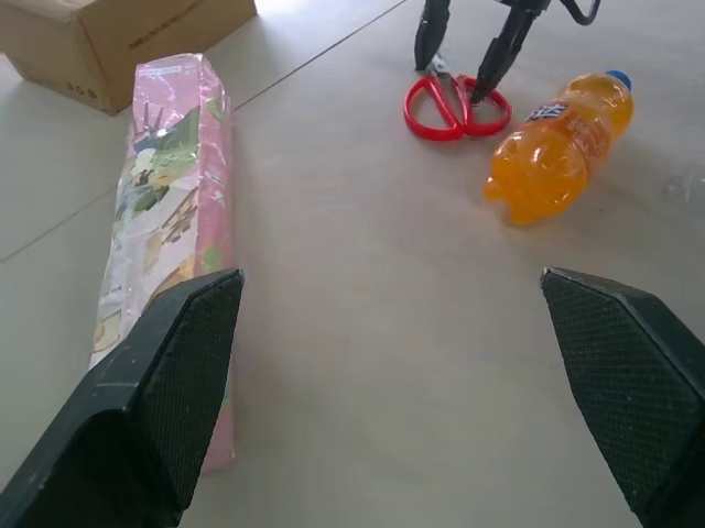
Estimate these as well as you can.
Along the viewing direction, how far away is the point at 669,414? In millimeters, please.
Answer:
60
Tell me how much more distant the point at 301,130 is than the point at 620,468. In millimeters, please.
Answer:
287
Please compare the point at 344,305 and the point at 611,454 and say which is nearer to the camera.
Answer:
point at 611,454
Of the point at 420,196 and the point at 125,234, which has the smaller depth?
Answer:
point at 125,234
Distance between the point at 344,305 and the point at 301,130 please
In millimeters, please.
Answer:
170
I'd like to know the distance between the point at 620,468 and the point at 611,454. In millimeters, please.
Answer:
3
